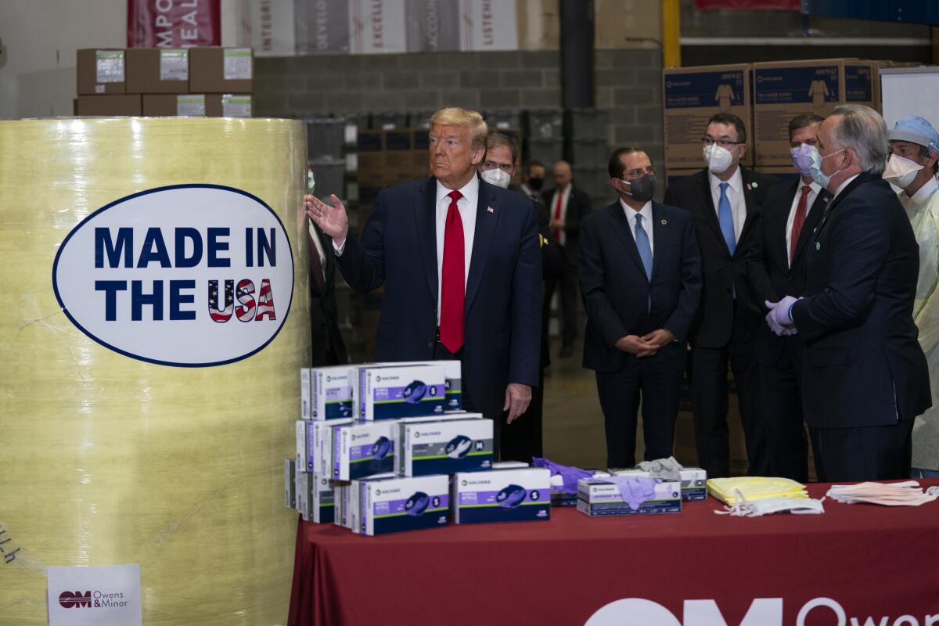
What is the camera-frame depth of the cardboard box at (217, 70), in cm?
682.0
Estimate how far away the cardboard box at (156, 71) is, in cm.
680.1
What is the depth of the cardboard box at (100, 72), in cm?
682.0
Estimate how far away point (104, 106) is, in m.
6.85
